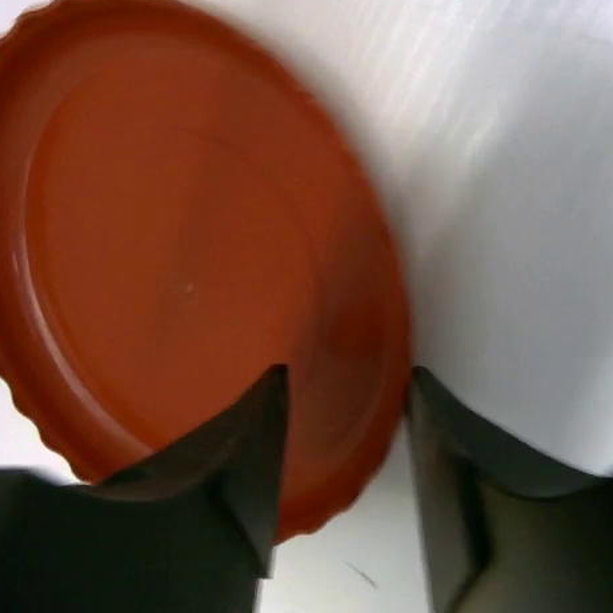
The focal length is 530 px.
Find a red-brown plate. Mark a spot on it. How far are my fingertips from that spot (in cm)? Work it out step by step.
Where the fingertips would meet: pixel (347, 376), depth ≈ 14.9 cm
Red-brown plate: pixel (175, 267), depth ≈ 17.6 cm
Ahead = object depth - fingertip depth = 17.6 - 14.9 = 2.7 cm
Right of the fingertips ≈ -5.8 cm
Down from the fingertips ≈ -3.2 cm
Total distance = √(ahead² + right² + down²) = √(2.7² + (-5.8)² + (-3.2)²) = 7.2 cm
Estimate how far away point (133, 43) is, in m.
0.157
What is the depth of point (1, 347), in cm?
19.4
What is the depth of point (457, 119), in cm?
12.8
